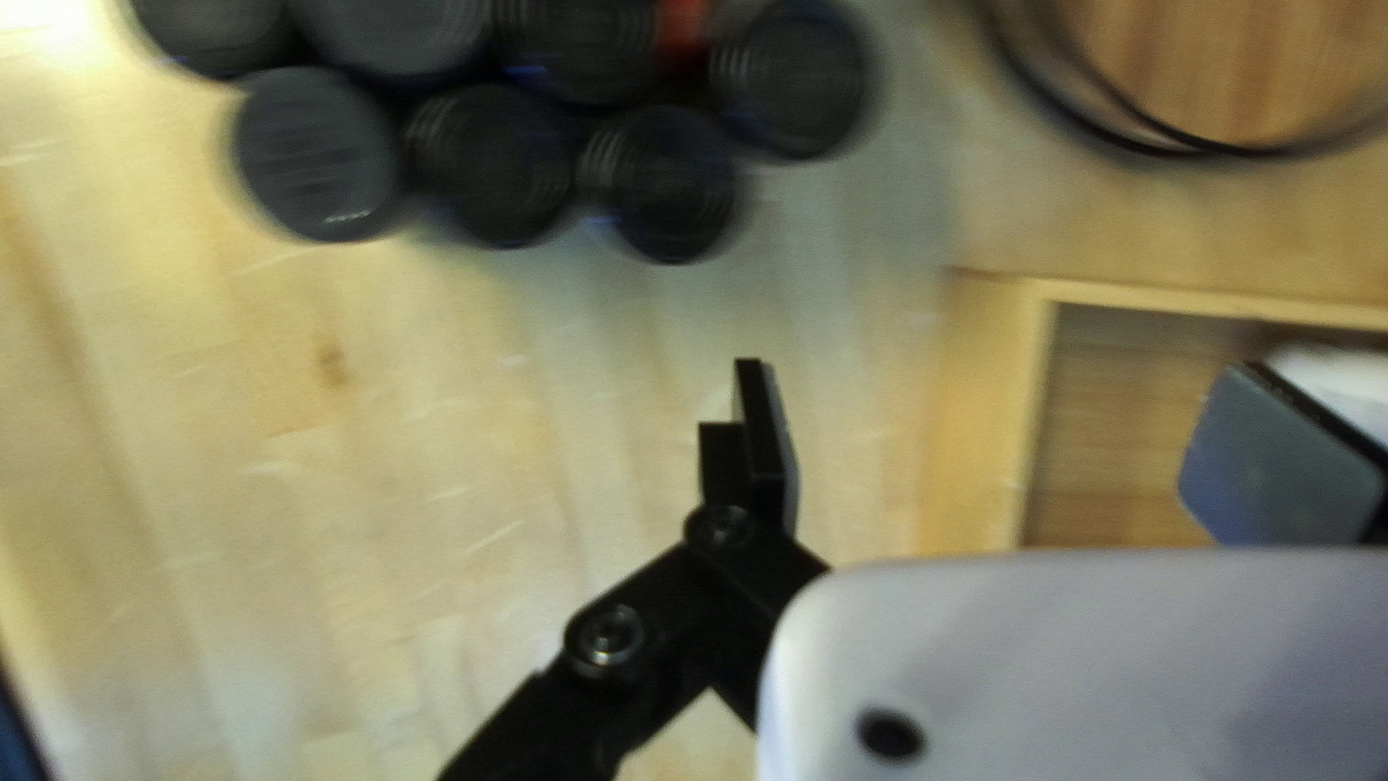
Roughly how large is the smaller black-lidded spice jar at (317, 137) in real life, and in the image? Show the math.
Physical size ≈ 4.2 cm
Opposite edges: (317, 67), (317, 240)
Apparent size = 240 - 67 = 173 px
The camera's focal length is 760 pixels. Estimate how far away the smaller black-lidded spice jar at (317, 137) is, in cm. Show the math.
Depth = focal length * physical size / apparent size = 760 * 4.2 / 173 = 18.5 cm
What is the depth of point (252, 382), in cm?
30.6
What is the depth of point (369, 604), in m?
0.331
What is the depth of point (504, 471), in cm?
32.7
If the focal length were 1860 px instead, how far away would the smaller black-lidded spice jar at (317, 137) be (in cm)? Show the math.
Depth = focal length * physical size / apparent size = 1860 * 4.2 / 173 = 45.2 cm
